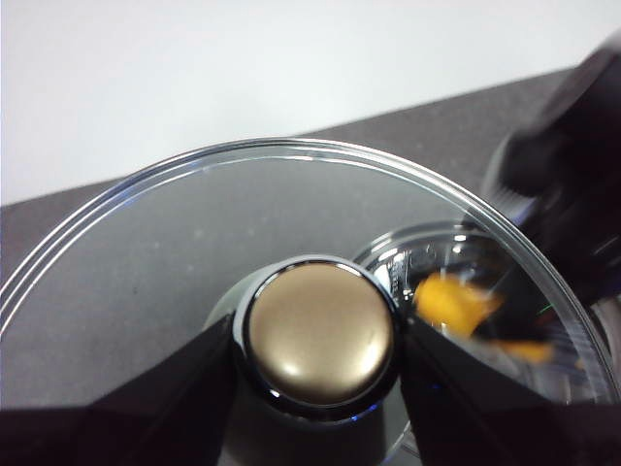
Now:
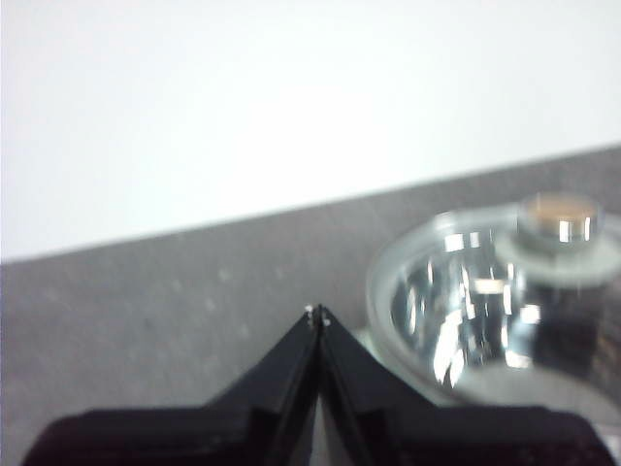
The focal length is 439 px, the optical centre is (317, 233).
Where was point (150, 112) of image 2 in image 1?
[101, 63]
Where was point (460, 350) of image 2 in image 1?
hidden
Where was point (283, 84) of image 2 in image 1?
[240, 26]
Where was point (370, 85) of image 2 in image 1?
[331, 22]
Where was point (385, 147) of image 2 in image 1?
[348, 83]
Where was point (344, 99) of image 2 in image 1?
[305, 37]
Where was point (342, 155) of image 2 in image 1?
[304, 95]
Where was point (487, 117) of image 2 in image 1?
[451, 48]
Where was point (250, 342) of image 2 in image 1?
hidden
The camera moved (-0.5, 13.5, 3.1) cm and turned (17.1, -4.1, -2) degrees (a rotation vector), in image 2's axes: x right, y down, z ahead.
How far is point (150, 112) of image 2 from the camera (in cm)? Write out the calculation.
In image 1: (101, 63)
Lens distortion: small
With the camera's turn undone = (101, 63) rotated by (-17.1, 4.1, 2) degrees = (155, 199)
Parallax in y = 199 - 112 = 87 px
Pixels from centre = 199 - 233 = -34 px
Depth = (focal length × move down - pixels from centre × move ahead) / parallax = (439 × 13.5 - (-34) × 3.1) / 87 = (5926.5 - (-105.4)) / 87 = 6031.9 / 87 = 69.3 cm
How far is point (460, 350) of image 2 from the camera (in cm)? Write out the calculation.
In image 1: hidden, so can't triangulate
Estimated depth ≈ 36.9 cm
